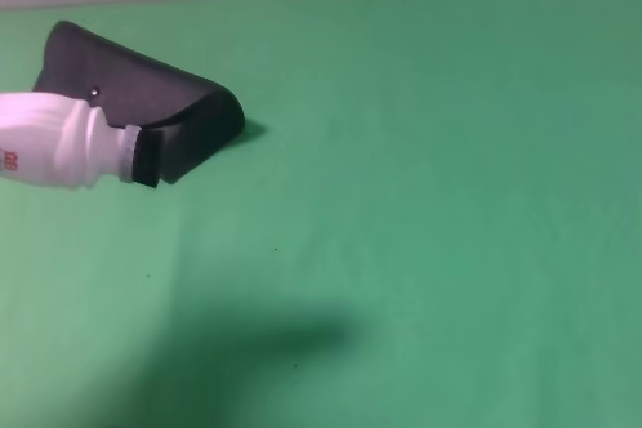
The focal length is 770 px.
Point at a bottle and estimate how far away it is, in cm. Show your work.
Pixel: (52, 156)
Opposite edges: (81, 101), (81, 184)
Size in pixels = 184 - 101 = 83 px
Real size ~ 3.6 cm
Distance from the camera = focal length * real size / size in pixels = 770 * 3.6 / 83 = 33.4 cm
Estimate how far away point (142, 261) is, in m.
0.489
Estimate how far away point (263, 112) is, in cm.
57.0
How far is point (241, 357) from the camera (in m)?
0.432
